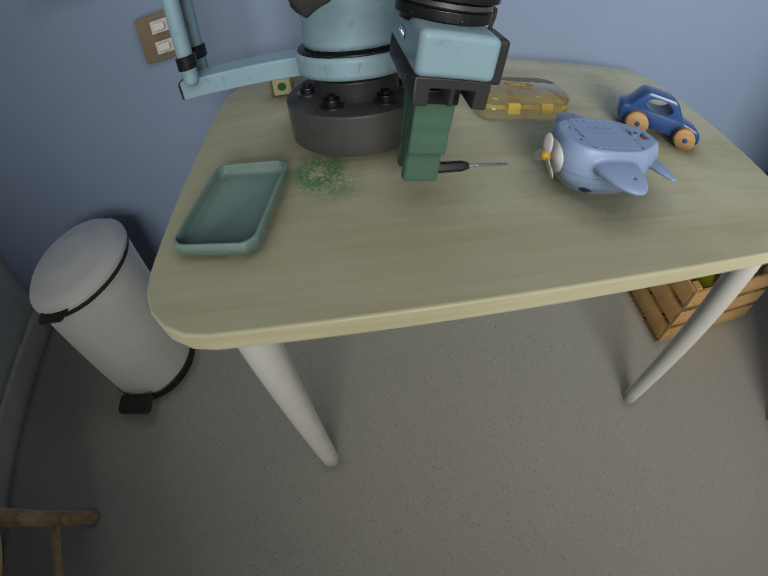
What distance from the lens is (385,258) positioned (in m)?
0.289

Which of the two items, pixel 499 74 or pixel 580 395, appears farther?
pixel 580 395

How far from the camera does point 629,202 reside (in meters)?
0.325

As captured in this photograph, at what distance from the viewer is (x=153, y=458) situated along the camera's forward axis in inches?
27.82

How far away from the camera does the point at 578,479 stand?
64.9 cm

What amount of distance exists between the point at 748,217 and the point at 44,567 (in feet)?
4.677

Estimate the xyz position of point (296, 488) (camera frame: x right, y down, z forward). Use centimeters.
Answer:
(-16.8, 38.5, 67.7)

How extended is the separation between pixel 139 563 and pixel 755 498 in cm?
136.6

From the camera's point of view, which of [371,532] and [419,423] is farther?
[419,423]

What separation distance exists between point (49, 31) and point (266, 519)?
3.241ft

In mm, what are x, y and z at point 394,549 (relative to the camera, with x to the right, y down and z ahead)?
(19, 468, 597)

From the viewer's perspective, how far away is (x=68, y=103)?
20.44 inches

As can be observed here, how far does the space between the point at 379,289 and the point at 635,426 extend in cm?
76.3

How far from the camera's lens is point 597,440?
2.282 feet

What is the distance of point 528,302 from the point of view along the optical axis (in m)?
0.269

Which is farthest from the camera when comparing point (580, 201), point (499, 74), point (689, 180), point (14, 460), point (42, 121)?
point (14, 460)

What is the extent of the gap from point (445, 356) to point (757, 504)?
88.1 centimetres

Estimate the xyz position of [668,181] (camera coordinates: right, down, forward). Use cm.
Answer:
(31.9, -12.0, 35.0)

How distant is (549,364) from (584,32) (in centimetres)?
70.1

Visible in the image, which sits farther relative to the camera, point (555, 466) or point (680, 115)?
point (555, 466)

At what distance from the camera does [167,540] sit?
0.593 m

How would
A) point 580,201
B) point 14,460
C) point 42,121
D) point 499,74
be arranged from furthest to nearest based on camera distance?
point 14,460 → point 42,121 → point 580,201 → point 499,74

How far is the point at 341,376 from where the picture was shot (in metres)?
0.833
